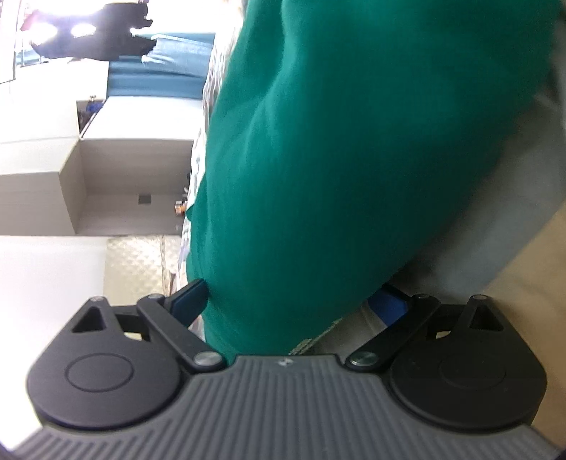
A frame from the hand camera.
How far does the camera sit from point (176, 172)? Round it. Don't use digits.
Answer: One hundred seventy centimetres.
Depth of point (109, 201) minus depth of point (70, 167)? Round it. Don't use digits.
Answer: Forty-three centimetres.
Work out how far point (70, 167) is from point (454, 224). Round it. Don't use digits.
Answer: One hundred sixty-eight centimetres.
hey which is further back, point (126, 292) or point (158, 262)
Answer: Point (158, 262).
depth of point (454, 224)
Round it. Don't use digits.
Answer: Twelve centimetres.
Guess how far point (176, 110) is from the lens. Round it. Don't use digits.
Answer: One hundred eighty centimetres.
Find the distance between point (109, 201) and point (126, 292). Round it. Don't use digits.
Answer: Seventy-six centimetres.
